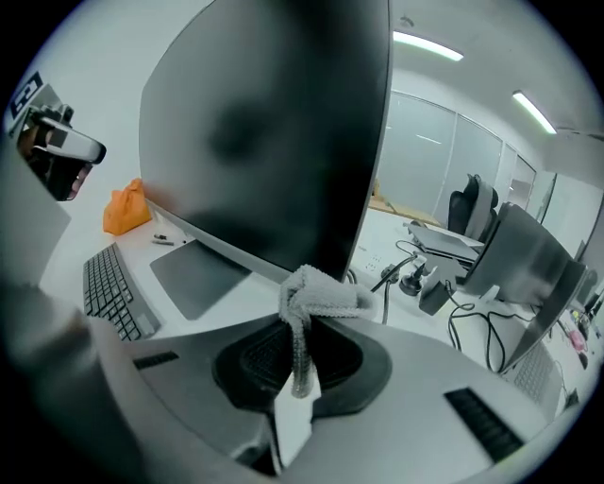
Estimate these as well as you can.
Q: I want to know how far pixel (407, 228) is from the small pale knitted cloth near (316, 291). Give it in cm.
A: around 71.5 cm
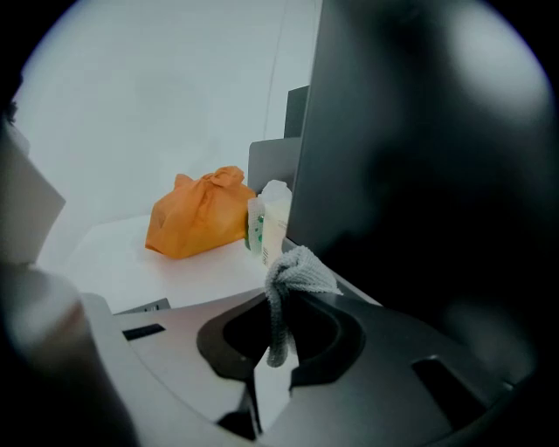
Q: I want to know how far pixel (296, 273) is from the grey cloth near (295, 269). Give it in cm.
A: around 0.3 cm
